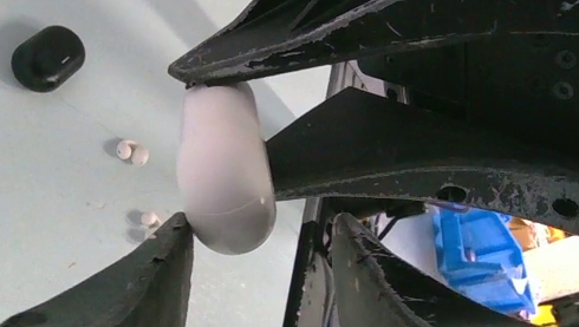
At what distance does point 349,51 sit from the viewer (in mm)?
142

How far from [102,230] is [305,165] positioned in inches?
10.61

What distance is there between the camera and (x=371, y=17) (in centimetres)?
13.6

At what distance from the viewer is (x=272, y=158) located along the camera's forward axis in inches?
7.07

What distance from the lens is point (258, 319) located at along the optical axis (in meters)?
0.511

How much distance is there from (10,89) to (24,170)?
6.2 centimetres

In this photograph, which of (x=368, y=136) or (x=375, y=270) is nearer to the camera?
(x=375, y=270)

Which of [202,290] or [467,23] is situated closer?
[467,23]

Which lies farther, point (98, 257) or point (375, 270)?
point (98, 257)

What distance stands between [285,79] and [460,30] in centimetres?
58.7

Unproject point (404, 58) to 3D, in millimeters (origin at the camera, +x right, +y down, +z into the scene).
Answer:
(41, -38, 185)

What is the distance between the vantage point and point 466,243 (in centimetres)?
103.7

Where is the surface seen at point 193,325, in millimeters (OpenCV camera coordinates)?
(-84, 140, 438)

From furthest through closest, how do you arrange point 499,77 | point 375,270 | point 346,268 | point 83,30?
point 83,30
point 499,77
point 346,268
point 375,270

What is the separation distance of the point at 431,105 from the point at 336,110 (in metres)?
0.036

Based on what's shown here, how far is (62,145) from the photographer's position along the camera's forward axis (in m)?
0.383

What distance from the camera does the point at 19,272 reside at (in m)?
0.327

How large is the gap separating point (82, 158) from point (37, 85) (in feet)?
0.213

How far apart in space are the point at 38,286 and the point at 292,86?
18.38 inches

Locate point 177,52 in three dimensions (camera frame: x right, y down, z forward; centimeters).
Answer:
(-11.9, -11.8, 53.3)

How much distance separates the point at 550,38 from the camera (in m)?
0.141

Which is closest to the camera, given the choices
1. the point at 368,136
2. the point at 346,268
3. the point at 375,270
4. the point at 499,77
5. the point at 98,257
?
the point at 375,270

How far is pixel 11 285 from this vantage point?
32.0 centimetres
